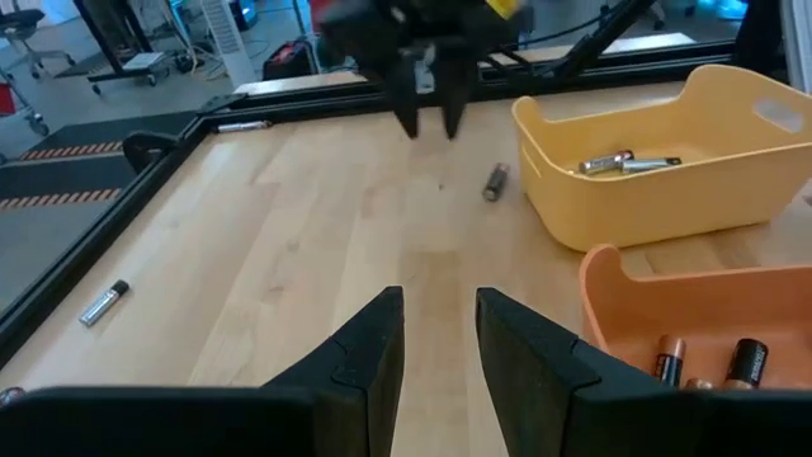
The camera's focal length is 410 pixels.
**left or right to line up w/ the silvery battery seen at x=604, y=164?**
right

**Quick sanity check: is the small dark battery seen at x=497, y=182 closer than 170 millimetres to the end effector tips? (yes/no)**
no

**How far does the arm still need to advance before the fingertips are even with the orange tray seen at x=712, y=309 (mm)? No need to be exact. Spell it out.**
one hundred eleven millimetres

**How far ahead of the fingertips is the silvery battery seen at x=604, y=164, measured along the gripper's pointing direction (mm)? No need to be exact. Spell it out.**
two hundred eighty-nine millimetres

